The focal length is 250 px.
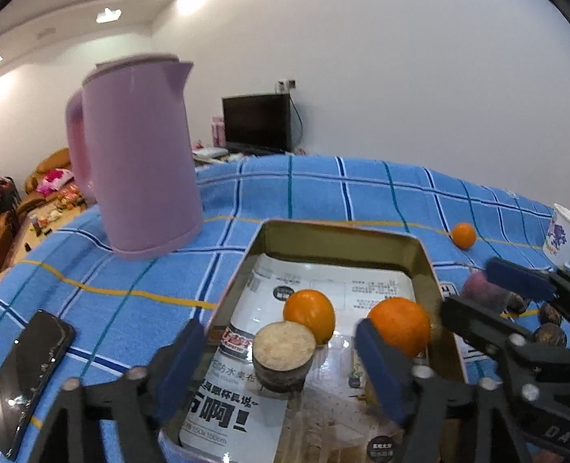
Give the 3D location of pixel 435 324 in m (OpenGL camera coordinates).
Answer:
(0.108, -0.063, -0.145)

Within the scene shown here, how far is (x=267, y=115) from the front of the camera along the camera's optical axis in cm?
171.5

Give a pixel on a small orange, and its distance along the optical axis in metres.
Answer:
[310, 314], 0.153 metres

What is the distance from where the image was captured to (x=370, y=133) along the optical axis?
138.5 cm

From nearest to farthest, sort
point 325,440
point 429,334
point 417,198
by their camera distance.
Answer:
point 325,440 < point 429,334 < point 417,198

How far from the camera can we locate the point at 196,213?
0.30 m

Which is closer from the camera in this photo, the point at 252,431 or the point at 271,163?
the point at 252,431

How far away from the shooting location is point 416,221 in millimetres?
319

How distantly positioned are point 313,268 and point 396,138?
135.3 centimetres

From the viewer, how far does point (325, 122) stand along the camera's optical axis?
157.5cm

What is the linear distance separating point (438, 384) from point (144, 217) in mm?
282

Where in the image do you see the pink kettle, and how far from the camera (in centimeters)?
[139, 159], 21.4 centimeters

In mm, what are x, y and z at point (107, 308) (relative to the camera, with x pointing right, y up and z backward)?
(-167, -68, -183)

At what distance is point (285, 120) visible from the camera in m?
1.64

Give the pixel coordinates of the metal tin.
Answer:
(338, 228)

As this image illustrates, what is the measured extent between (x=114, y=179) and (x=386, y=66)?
149.5 cm

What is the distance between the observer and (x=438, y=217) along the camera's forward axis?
0.33m

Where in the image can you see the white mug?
(564, 238)

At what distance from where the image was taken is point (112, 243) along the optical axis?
0.840 ft

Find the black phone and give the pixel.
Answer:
(26,381)

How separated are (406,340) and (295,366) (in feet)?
0.24

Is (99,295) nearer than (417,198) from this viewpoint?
Yes
